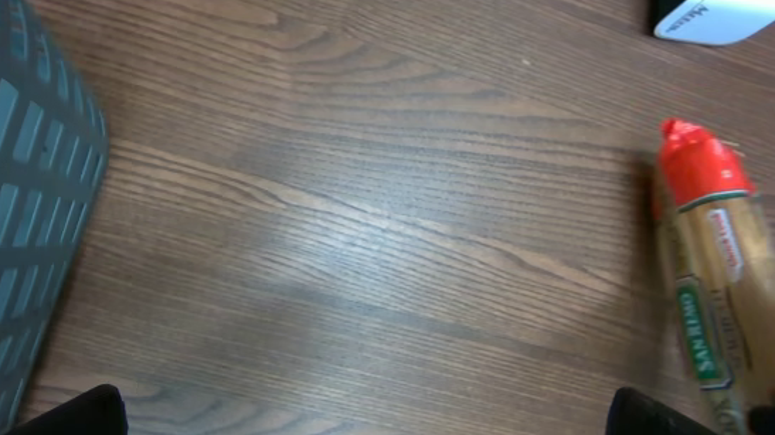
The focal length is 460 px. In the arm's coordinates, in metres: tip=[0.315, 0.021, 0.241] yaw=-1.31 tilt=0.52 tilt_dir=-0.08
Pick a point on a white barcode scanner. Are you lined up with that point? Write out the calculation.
White barcode scanner: pixel (706, 19)
Going straight down, the gripper lands at: (295, 304)
Gap right in the picture ≈ 0.323 m
Gap up in the picture ≈ 0.230 m
Picture right, in the arm's axes = (cos(yaw), sin(yaw)) = (cos(-1.31), sin(-1.31)) = (0.258, -0.966)
Picture up, in the arm's axes = (-sin(yaw), cos(yaw)) = (0.966, 0.258)
Move = gap right × picture right + gap up × picture up = 0.323 × (0.258, -0.966) + 0.230 × (0.966, 0.258) = (0.306, -0.253) m
New position = tip + move = (0.315, 0.021) + (0.306, -0.253) = (0.621, -0.232) m
Length of the move = √(0.306² + (-0.253)²) = 0.397 m
Lined up (within 0.02 m)? 0.397 ≥ 0.02, so no
